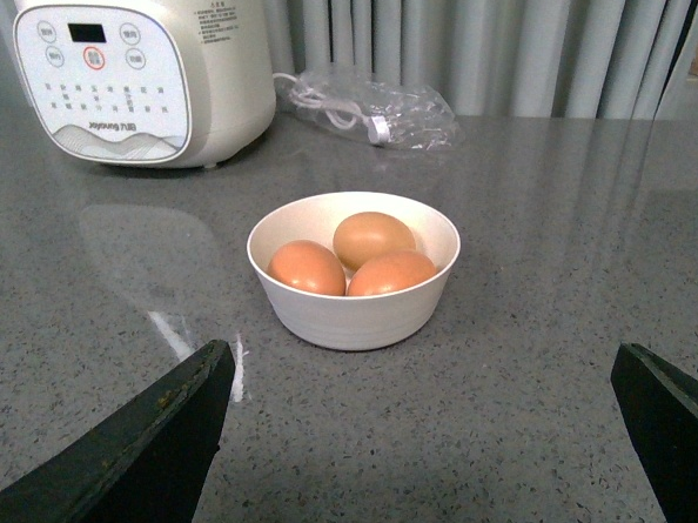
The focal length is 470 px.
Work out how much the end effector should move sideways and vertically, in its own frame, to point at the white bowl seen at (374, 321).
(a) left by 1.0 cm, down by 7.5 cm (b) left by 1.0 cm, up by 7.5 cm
(a) left by 1.0 cm, down by 7.5 cm
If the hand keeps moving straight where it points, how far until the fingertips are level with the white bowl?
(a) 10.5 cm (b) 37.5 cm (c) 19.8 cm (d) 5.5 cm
(a) 10.5 cm
